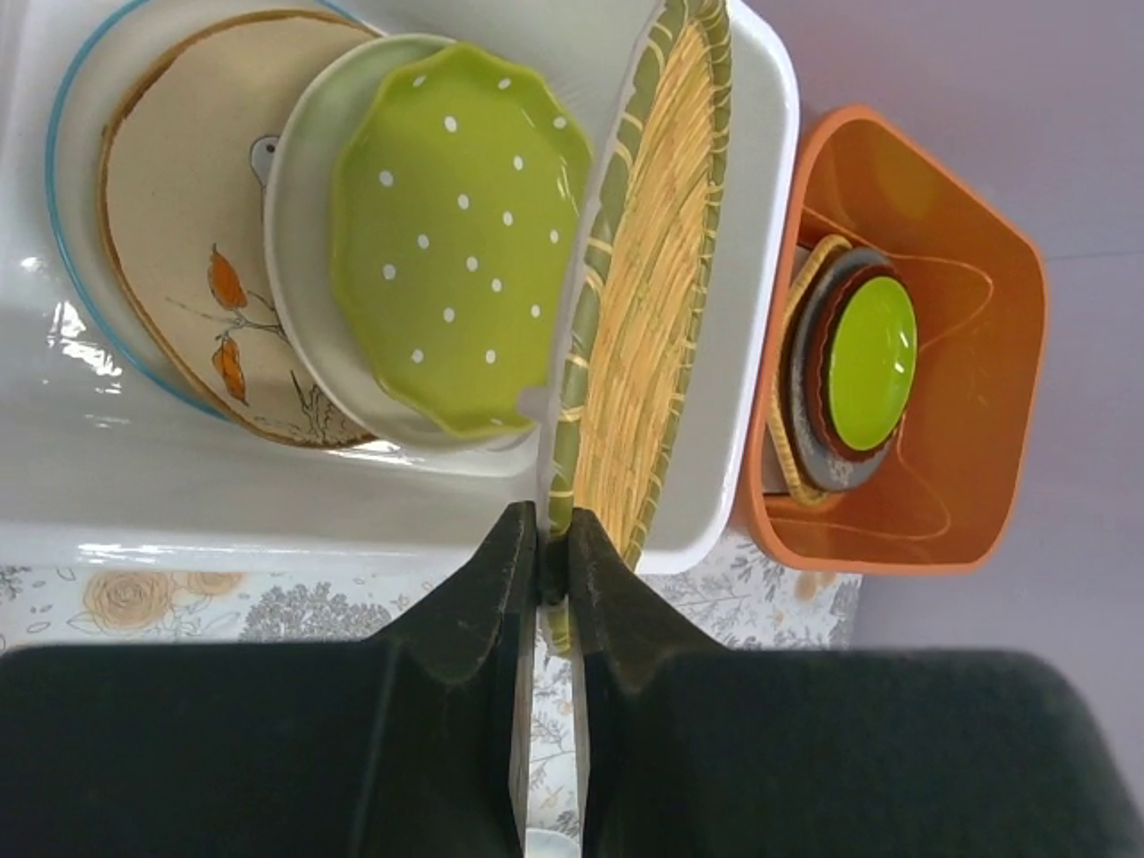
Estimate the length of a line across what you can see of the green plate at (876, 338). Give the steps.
Actual size: about 14.9 cm
Edge pixels: (862, 450), (882, 278)
Size in pixels = sqrt((882 - 862)^2 + (450 - 278)^2) = 173 px
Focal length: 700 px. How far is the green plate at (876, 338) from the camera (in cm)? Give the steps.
Depth = focal length * actual size / size in pixels = 700 * 14.9 / 173 = 60.3 cm
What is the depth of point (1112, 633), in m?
0.65
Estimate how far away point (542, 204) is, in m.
0.39
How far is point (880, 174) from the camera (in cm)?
47.8
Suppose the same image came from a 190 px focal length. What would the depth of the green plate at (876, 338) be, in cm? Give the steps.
Depth = focal length * actual size / size in pixels = 190 * 14.9 / 173 = 16.4 cm
